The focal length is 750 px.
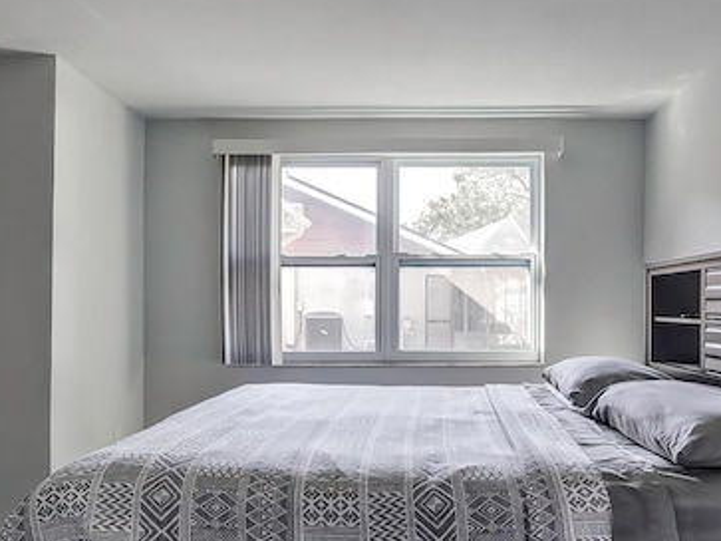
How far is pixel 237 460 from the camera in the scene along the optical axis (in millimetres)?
2036

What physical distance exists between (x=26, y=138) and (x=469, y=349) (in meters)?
2.91

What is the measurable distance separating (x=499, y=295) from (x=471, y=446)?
2.83 m

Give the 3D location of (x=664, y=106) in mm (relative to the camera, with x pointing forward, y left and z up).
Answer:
(4379, -1817, 979)

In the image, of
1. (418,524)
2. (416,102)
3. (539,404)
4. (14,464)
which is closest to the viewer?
(418,524)

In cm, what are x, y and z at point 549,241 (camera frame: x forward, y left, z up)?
(479, -122, 19)

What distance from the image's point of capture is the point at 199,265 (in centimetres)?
496

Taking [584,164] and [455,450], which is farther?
[584,164]

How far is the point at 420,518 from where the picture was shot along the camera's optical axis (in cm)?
182

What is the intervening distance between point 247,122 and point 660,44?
264 centimetres

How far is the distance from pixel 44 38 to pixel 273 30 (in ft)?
3.54

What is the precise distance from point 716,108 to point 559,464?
2497 millimetres

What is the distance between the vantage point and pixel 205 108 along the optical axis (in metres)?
4.71

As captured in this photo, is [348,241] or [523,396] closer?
[523,396]

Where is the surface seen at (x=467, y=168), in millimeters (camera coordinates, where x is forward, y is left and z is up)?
(4996, -725, 689)

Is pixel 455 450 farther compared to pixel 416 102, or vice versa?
pixel 416 102

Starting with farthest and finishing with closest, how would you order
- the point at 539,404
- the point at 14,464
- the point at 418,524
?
the point at 14,464, the point at 539,404, the point at 418,524

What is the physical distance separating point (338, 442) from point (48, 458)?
6.92ft

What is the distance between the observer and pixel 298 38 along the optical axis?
3.36m

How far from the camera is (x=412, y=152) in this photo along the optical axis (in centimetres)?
481

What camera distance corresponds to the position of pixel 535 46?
340 centimetres

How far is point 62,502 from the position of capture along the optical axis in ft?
6.30

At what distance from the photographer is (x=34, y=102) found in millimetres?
3776
